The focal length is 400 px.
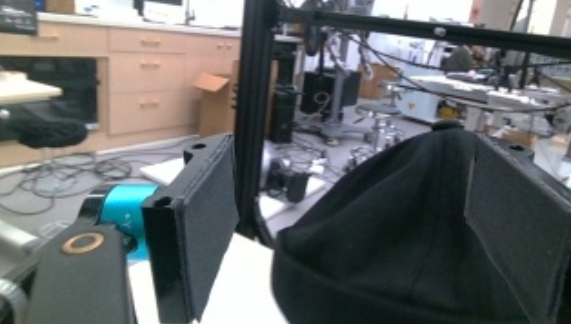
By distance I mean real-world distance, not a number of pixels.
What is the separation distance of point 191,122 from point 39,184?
1.26 meters

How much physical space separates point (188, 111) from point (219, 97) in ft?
1.30

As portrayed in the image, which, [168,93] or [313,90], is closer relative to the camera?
[168,93]

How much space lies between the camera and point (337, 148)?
3276mm

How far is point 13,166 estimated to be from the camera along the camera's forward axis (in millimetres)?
2329

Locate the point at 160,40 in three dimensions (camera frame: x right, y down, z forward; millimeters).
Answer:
(-875, -857, 2816)

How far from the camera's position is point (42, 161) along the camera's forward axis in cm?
243.5

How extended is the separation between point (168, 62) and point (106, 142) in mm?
707

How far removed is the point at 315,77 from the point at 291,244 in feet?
12.18

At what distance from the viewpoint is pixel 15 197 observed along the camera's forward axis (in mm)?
2001

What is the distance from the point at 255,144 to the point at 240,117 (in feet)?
0.34

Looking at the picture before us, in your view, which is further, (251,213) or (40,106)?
(40,106)

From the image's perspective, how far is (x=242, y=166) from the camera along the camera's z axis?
1.35m

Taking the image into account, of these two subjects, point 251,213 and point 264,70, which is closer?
point 264,70

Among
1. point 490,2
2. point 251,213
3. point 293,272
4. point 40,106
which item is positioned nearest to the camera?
point 293,272

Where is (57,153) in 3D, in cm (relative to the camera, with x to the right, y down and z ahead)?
(-138.4, -5.4, 250.1)

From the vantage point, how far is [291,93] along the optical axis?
324.4cm

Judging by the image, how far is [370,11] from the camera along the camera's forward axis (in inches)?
129.09

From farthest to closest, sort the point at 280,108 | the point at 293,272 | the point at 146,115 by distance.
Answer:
1. the point at 280,108
2. the point at 146,115
3. the point at 293,272

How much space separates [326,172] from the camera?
270.8 cm

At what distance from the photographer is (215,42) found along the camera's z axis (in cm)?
317.0

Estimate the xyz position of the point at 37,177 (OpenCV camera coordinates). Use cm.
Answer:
(-134.0, 8.0, 223.8)

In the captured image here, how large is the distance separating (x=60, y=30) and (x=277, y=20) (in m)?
1.72
